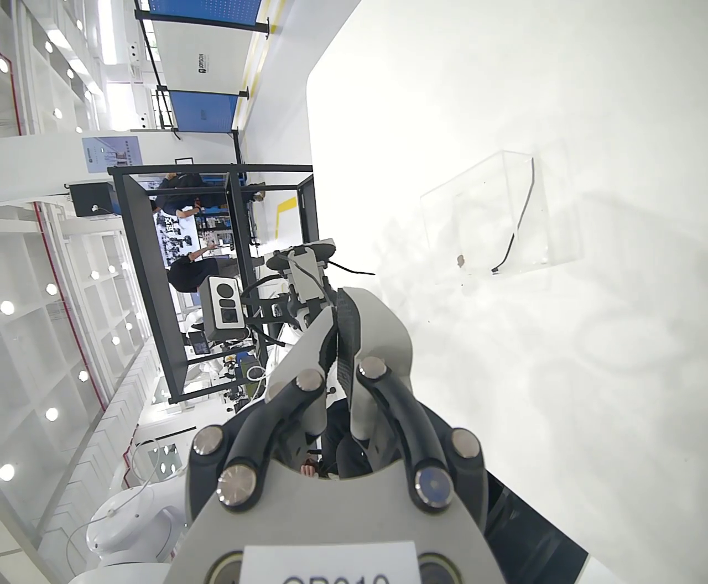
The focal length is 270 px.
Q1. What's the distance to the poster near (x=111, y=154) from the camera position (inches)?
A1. Approximately 132.2 in.

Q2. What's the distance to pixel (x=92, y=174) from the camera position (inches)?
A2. Approximately 129.1 in.

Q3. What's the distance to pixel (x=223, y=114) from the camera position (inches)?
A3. Approximately 140.2 in.

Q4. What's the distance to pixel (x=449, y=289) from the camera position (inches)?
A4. Approximately 12.5 in.

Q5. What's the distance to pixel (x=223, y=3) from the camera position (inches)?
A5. Approximately 76.1 in.

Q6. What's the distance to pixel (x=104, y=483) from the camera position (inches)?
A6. Approximately 116.1 in.

